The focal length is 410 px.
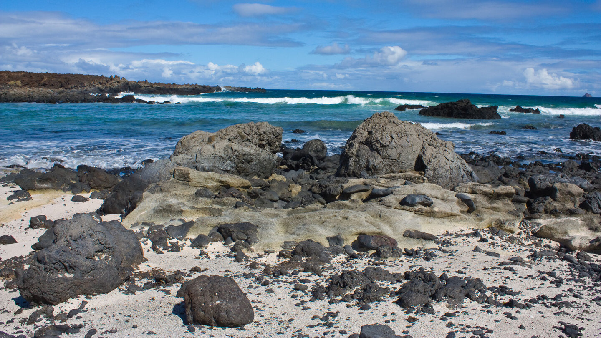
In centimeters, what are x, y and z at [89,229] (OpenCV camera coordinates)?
(-208, 60, 401)

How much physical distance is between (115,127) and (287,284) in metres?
18.4

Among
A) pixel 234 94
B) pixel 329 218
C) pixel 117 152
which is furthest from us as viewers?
pixel 234 94

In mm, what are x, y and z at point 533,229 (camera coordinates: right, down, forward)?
(3221, 833, 5621)

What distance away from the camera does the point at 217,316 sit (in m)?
3.29

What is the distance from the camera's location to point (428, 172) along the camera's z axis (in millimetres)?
7473

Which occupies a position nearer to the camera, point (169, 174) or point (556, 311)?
point (556, 311)

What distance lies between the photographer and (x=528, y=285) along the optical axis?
407 centimetres

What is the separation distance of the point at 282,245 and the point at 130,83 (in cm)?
6341

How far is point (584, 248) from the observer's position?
5074mm

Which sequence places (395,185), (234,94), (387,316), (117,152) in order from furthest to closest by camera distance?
1. (234,94)
2. (117,152)
3. (395,185)
4. (387,316)

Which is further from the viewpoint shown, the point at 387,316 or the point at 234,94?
the point at 234,94

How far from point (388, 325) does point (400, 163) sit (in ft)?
15.9

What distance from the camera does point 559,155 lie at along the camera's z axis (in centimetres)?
1388

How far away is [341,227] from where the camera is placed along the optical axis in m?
5.24

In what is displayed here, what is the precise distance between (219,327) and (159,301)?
790 millimetres

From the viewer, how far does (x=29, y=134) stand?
1652 centimetres

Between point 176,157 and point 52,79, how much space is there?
56.4m

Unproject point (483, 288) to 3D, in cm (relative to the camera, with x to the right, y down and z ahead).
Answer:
(177, 115, 393)

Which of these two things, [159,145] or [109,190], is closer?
[109,190]

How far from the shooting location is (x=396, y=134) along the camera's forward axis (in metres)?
8.09

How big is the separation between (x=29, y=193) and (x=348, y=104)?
3785 cm

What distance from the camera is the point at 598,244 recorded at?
5.02 metres
